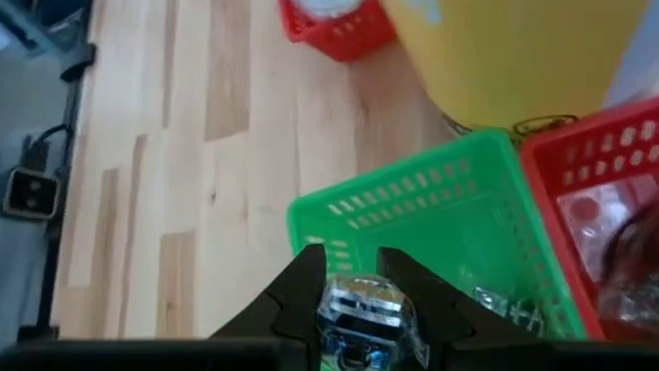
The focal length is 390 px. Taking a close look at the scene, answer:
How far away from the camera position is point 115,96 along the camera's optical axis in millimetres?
401

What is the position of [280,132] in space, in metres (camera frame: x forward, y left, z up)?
(0.297, 0.037, 0.040)

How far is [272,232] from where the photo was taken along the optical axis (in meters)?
0.279

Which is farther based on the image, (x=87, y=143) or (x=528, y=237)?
(x=87, y=143)

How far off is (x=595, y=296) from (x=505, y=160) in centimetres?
8.2

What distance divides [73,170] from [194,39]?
0.190 metres

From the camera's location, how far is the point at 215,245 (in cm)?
29.7

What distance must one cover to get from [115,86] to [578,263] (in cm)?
42.9

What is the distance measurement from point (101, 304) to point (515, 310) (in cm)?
32.6

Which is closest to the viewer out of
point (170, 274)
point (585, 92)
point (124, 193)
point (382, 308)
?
point (382, 308)

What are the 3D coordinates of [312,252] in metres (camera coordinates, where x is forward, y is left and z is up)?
(0.099, 0.004, -0.017)

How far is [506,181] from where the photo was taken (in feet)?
0.590

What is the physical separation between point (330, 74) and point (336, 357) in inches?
9.70

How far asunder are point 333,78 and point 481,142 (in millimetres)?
143

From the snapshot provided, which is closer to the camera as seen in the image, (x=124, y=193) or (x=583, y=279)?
(x=583, y=279)

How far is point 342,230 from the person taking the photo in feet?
0.774

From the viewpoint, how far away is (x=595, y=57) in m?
0.121

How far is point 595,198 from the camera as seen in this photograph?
0.655 feet

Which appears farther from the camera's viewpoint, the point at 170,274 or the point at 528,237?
the point at 170,274

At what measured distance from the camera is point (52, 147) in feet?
1.337

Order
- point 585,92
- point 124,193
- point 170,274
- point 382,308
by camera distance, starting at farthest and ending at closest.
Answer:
point 124,193, point 170,274, point 585,92, point 382,308

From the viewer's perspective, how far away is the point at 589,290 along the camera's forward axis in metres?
0.190

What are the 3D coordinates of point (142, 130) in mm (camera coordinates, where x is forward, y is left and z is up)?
(368, 178, 52)
